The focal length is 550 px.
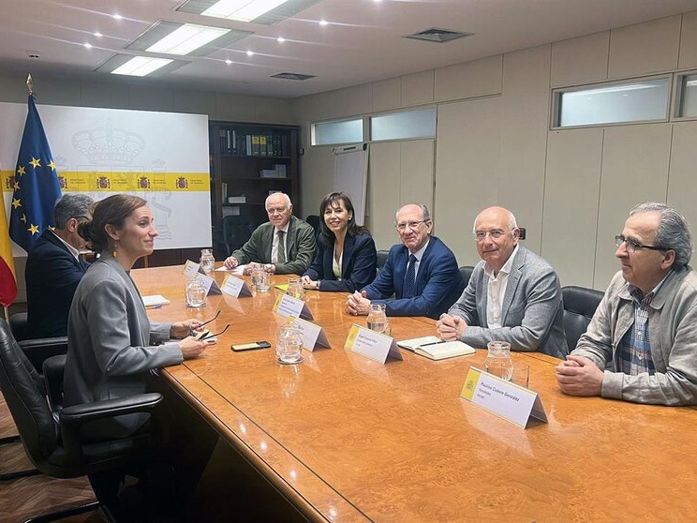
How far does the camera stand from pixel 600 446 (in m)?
1.24

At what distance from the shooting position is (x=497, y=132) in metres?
5.01

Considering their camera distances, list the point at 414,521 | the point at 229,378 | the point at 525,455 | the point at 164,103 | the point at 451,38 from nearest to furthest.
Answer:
1. the point at 414,521
2. the point at 525,455
3. the point at 229,378
4. the point at 451,38
5. the point at 164,103

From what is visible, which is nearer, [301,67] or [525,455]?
[525,455]

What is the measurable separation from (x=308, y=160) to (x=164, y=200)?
6.96ft

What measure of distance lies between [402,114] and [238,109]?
8.07ft

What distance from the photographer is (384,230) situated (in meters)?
6.38

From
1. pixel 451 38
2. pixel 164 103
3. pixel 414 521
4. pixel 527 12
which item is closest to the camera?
pixel 414 521

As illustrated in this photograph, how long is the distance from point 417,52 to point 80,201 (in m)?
3.18

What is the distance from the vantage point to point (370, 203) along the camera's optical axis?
6.56m

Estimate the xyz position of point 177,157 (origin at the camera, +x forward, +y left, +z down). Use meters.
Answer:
(6.36, 1.99, -1.20)

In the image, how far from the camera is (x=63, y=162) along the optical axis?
18.7 ft

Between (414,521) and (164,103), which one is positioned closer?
(414,521)

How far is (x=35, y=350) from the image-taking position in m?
2.46

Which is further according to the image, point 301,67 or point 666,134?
point 301,67

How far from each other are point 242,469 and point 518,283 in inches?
55.1

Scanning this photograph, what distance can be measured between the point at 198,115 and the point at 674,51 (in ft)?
15.8

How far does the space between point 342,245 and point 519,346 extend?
167 cm

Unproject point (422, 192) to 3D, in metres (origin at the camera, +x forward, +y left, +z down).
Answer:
(5.83, -0.80, -0.74)

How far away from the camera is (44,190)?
212 inches

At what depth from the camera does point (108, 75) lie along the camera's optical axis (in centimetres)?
593

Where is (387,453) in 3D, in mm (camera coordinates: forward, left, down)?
(1230, -88, 432)

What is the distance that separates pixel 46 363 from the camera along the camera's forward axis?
226cm
